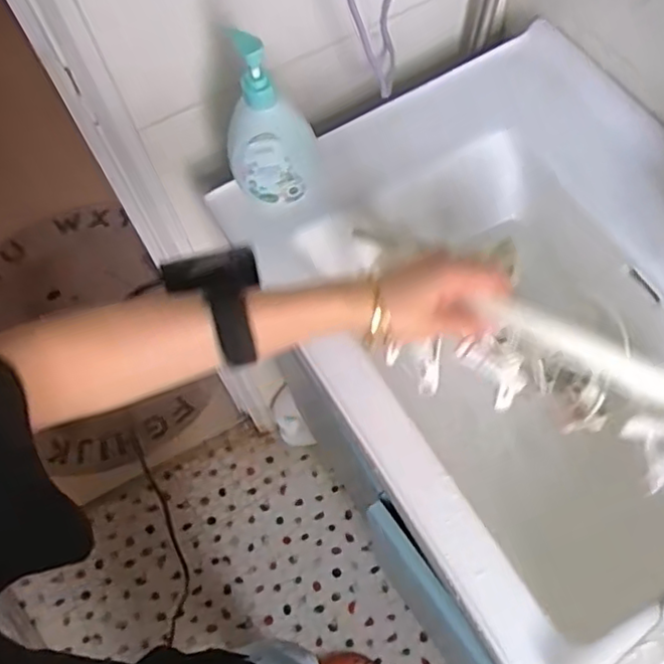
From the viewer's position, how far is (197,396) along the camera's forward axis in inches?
58.94

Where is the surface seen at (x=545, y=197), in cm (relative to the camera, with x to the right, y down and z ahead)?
(26.4, -15.9, 81.1)

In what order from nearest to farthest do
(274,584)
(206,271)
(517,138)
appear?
(206,271) < (517,138) < (274,584)

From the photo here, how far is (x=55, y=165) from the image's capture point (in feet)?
7.142

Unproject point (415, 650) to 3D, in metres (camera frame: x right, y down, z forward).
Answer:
(0.164, 0.631, 1.221)

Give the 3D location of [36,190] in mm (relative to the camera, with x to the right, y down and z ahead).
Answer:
(-907, -419, 2166)

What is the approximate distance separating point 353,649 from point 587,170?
97.4 cm

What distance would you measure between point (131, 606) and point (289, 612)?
32.6cm

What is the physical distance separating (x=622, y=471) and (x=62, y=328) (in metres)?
0.551

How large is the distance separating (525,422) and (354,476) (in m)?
0.754

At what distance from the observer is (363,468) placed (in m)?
1.418

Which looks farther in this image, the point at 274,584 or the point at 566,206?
the point at 274,584

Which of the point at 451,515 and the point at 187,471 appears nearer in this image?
the point at 451,515

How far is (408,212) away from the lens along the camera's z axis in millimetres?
819

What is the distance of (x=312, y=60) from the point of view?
2.685ft

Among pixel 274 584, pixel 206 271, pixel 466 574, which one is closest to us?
pixel 206 271

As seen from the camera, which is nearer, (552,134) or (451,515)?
(451,515)

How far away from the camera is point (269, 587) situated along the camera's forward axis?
131.9 centimetres

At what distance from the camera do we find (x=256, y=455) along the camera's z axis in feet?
4.785

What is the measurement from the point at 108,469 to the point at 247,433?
31.6 cm

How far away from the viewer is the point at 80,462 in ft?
4.806

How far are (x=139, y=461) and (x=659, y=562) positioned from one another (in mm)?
1137

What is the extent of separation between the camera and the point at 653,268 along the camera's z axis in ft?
2.268
